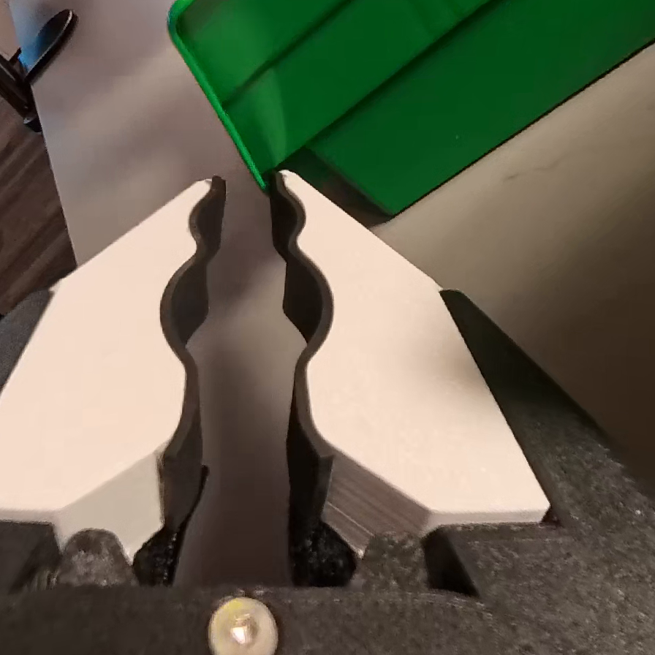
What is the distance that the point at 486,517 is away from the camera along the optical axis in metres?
0.072

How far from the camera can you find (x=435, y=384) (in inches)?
3.34

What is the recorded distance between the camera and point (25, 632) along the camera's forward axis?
0.052 meters

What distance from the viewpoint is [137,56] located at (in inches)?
13.36

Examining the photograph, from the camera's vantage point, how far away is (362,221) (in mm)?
194

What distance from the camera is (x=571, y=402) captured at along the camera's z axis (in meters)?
0.086

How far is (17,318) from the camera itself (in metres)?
0.084
